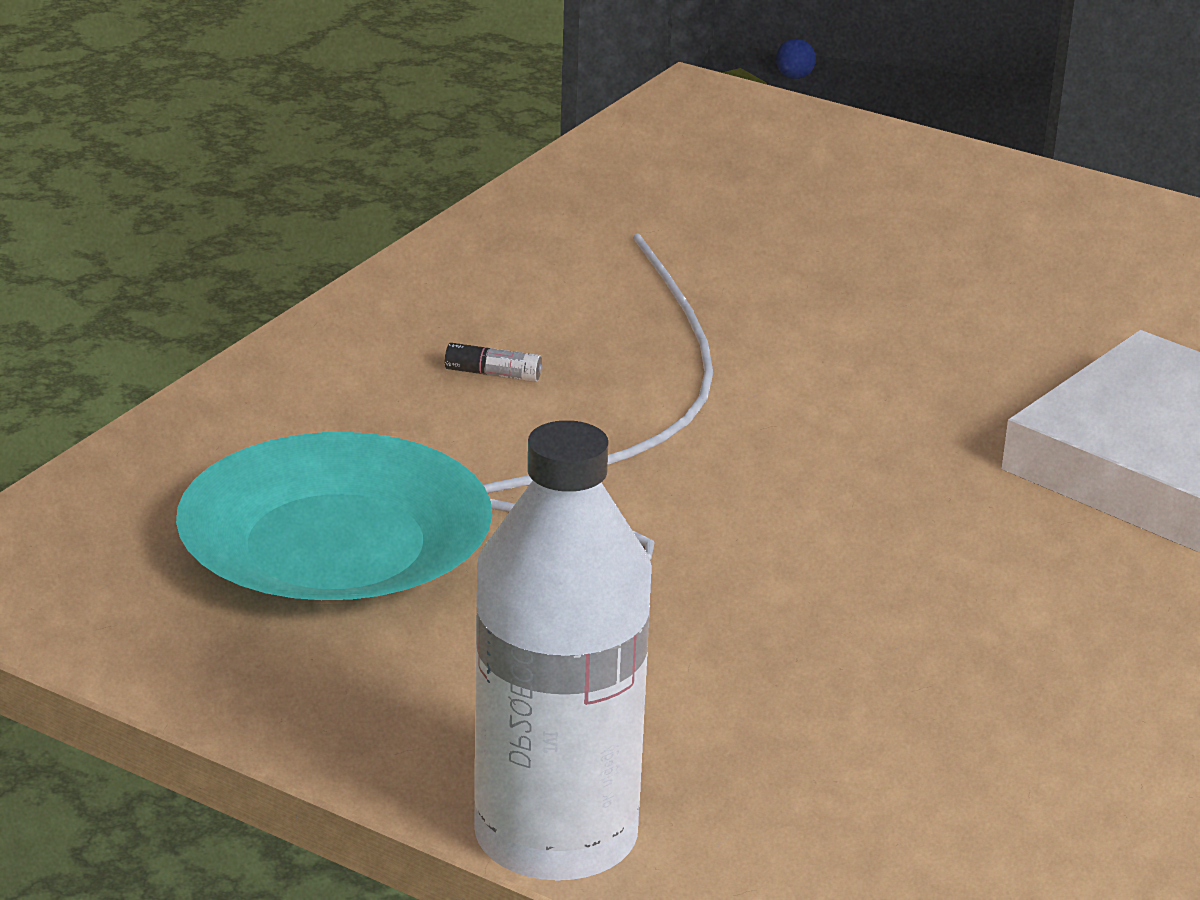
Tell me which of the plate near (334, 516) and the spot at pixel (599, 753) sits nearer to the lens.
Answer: The spot at pixel (599, 753)
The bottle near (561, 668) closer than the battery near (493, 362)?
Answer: Yes
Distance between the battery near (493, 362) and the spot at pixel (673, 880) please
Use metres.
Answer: 0.41 m
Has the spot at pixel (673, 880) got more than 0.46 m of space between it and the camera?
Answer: Yes
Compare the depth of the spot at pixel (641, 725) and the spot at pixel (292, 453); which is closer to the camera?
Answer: The spot at pixel (641, 725)
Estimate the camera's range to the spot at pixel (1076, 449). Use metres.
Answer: 1.28 m
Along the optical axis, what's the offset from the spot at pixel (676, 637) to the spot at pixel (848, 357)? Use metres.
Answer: 0.23 m
